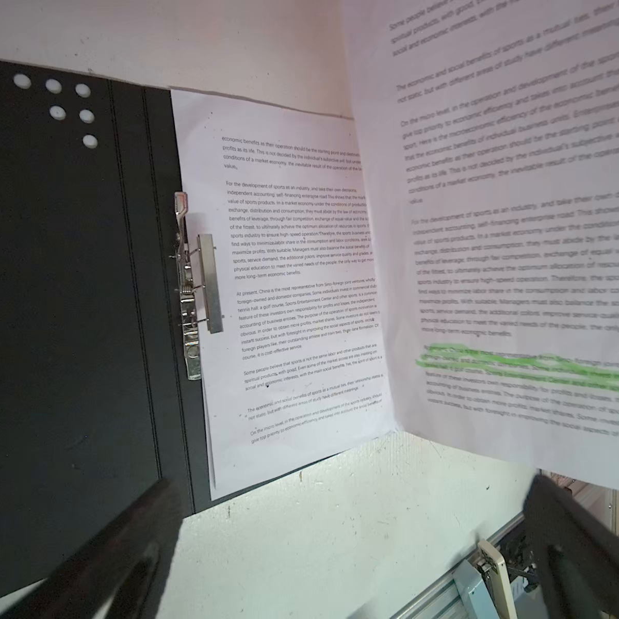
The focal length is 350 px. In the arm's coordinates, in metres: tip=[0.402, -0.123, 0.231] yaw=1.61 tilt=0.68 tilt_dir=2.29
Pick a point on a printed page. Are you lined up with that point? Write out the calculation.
Printed page: at (600, 149)
Spot straight below the gripper: (199, 359)
Gap right in the image ~ 0.131 m
Gap up in the image ~ 0.111 m
Image right, in the arm's axes = (cos(yaw), sin(yaw)) = (cos(1.61), sin(1.61)) = (-0.039, 0.999)
Image up, in the arm's axes = (-sin(yaw), cos(yaw)) = (-0.999, -0.039)
Move = gap right * image right + gap up * image up = 0.131 * (-0.039, 0.999) + 0.111 * (-0.999, -0.039) = (-0.116, 0.127) m
Target = tip + move = (0.402, -0.123) + (-0.116, 0.127) = (0.286, 0.004) m
Length of the move = sqrt((-0.116)**2 + 0.127**2) = 0.172 m
Lined up (within 0.02 m)? 0.172 >= 0.02, so no
